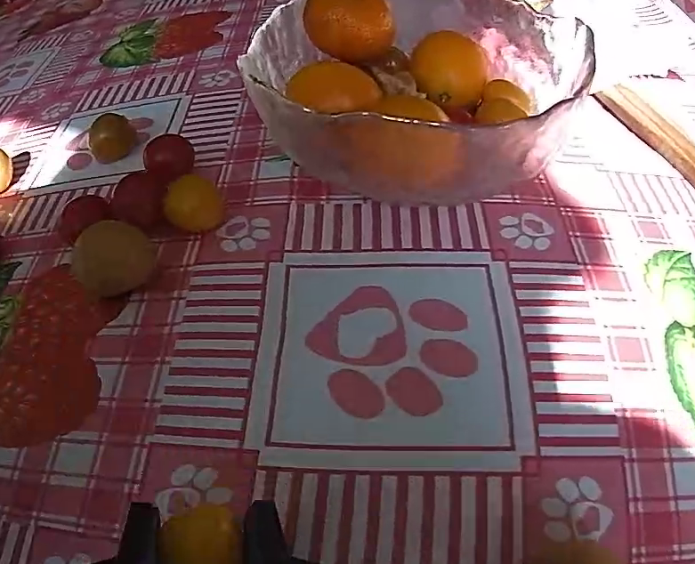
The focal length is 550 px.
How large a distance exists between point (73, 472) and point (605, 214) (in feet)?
0.64

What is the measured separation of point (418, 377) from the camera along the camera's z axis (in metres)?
0.14

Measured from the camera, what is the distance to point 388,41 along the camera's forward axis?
202 mm

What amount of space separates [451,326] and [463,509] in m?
0.05

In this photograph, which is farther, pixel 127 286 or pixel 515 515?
pixel 127 286

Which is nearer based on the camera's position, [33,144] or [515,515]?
[515,515]

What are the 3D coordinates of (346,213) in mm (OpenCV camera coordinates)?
(0, -23, 189)

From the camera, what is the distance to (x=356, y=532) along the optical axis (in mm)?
118

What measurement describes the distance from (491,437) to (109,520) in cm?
10.0

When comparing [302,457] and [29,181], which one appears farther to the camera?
[29,181]

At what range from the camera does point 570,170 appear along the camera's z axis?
0.659 ft

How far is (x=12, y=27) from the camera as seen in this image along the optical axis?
16.35 inches

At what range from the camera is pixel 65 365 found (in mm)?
152

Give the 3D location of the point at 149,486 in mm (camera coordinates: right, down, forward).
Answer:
(-49, 52, 126)

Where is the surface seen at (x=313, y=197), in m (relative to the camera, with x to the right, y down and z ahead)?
(-0.011, -0.030, 0.195)

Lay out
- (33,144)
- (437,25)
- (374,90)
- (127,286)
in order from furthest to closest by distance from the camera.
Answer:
(33,144)
(437,25)
(374,90)
(127,286)

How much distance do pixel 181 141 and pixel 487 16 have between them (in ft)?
0.46

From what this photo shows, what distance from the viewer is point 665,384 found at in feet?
0.46

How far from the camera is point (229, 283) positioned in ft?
0.56

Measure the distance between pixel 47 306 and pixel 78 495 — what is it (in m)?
0.08

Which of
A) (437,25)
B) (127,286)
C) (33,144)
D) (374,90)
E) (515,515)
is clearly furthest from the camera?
(33,144)

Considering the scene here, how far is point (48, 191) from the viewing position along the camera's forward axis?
0.710ft

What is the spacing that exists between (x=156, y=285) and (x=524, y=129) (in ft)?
0.41
